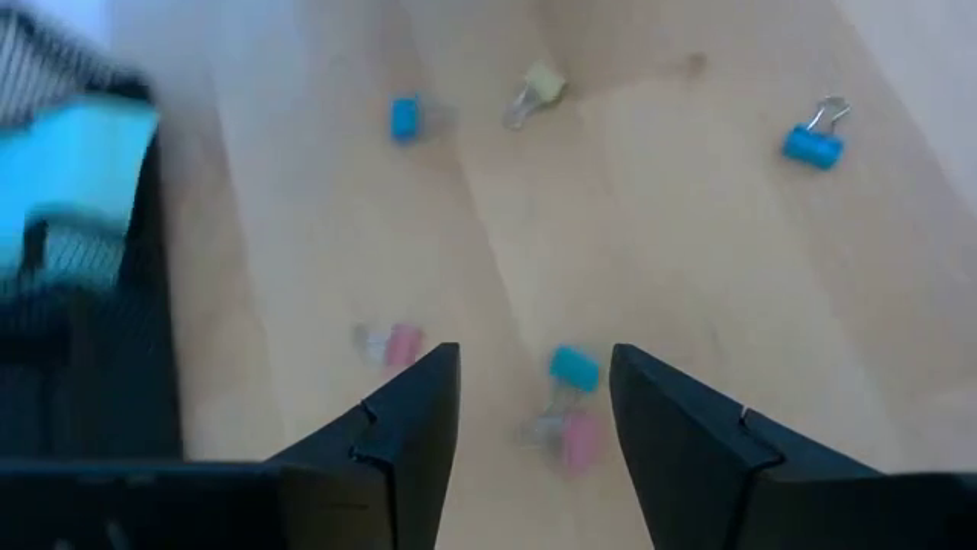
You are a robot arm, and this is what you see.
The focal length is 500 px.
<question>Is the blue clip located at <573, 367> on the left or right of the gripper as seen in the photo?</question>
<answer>right</answer>
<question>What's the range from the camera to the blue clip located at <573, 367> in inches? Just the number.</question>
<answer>6.2</answer>
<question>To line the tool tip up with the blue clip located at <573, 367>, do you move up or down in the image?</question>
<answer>down</answer>
